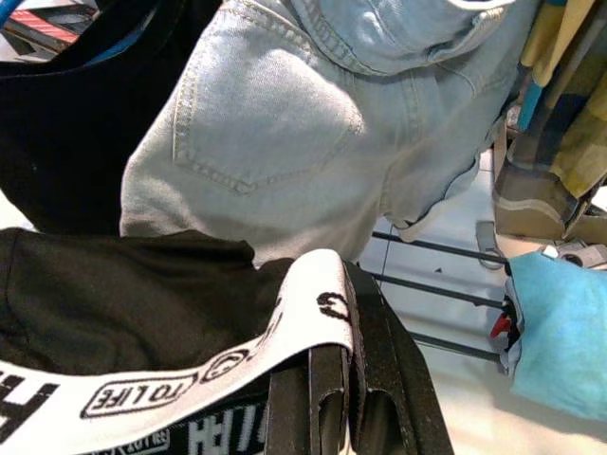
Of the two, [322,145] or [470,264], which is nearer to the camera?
[322,145]

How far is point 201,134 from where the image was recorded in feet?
0.748

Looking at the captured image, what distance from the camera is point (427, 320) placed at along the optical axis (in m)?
0.885

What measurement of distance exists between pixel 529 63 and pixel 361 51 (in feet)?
0.582

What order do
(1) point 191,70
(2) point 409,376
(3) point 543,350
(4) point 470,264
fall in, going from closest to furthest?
(2) point 409,376 → (1) point 191,70 → (3) point 543,350 → (4) point 470,264

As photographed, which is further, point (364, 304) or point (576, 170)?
point (576, 170)

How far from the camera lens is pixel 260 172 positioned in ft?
0.851

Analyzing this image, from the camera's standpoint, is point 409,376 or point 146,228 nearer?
point 409,376

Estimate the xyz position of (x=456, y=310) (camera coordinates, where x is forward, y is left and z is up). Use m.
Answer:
(0.892, -0.359, -0.203)

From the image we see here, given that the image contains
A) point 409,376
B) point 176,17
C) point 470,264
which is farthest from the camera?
point 470,264

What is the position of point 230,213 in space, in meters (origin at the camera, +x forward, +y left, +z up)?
(0.277, 0.052, 0.007)

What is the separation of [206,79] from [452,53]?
143 mm

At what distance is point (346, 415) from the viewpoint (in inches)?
2.63

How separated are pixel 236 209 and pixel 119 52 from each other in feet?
0.522

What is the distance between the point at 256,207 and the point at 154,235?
73mm

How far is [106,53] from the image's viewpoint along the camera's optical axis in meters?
0.300

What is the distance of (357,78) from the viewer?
24.3 cm

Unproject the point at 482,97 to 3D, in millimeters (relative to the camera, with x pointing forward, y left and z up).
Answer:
(320, -151, 106)

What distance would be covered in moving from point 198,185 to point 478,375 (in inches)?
31.72

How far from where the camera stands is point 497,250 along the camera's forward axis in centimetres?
91.3

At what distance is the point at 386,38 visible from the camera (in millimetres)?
211

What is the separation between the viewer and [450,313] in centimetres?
88.9

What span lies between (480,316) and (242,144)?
82.0cm
